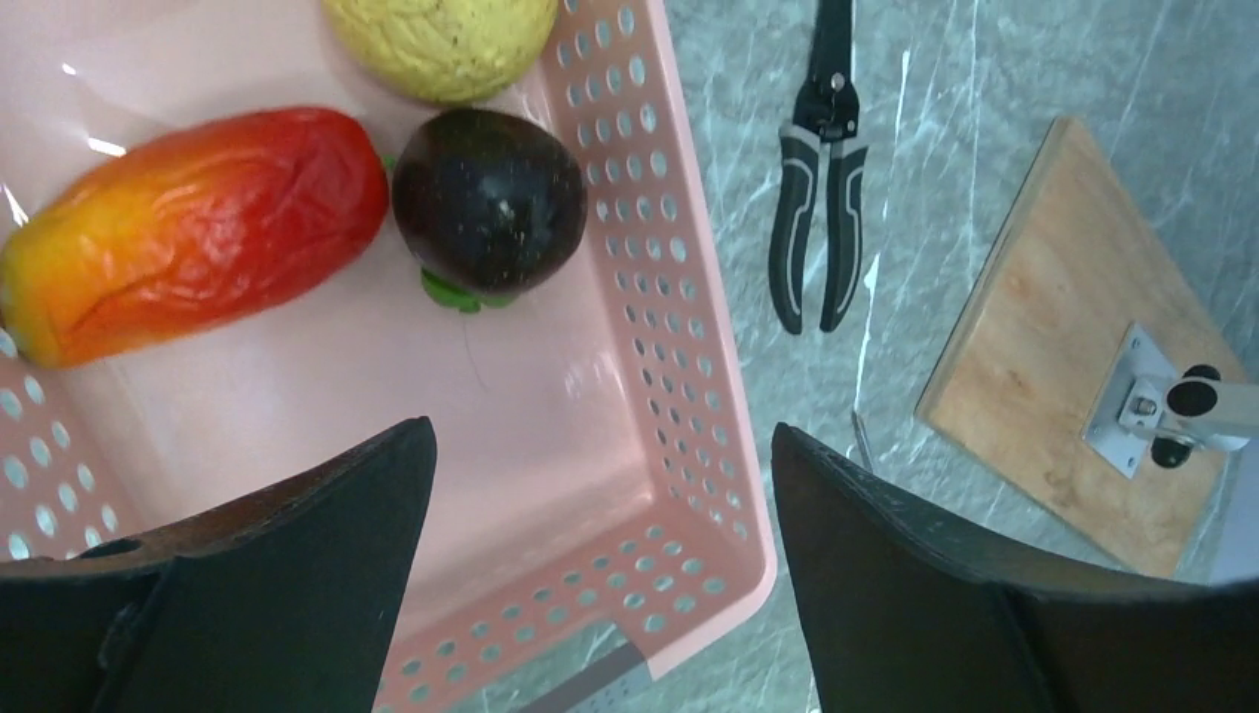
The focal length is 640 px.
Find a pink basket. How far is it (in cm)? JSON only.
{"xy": [653, 297], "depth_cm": 24.9}
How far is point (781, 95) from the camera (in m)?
0.32
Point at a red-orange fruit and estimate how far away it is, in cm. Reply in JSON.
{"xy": [193, 230], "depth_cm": 17.0}
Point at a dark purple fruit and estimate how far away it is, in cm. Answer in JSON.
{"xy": [487, 201], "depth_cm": 19.7}
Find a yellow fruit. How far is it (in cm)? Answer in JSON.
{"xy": [438, 37], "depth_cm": 17.7}
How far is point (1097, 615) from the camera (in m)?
0.05
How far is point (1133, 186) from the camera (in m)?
0.48
